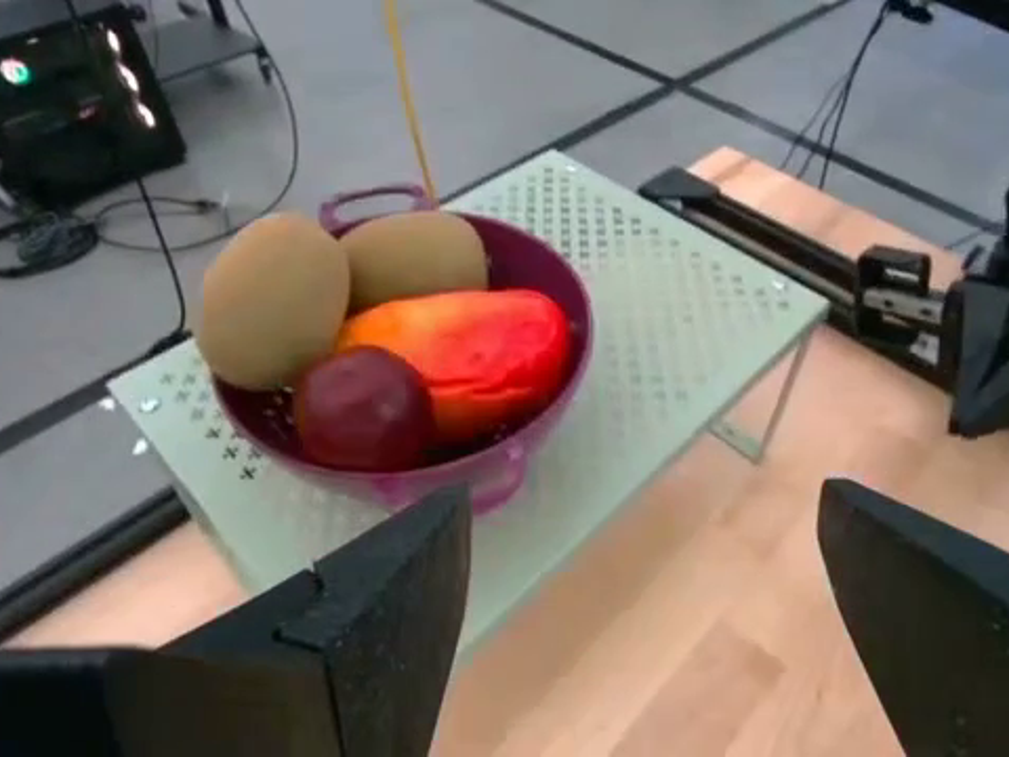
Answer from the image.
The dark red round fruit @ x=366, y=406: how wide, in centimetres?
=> 4.5 centimetres
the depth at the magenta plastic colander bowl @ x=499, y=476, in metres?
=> 0.247 metres
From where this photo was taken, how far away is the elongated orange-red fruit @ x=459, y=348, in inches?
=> 10.5 inches
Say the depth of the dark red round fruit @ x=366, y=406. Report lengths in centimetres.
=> 22.5 centimetres
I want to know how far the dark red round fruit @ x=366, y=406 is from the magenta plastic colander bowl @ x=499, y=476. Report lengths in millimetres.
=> 53 millimetres
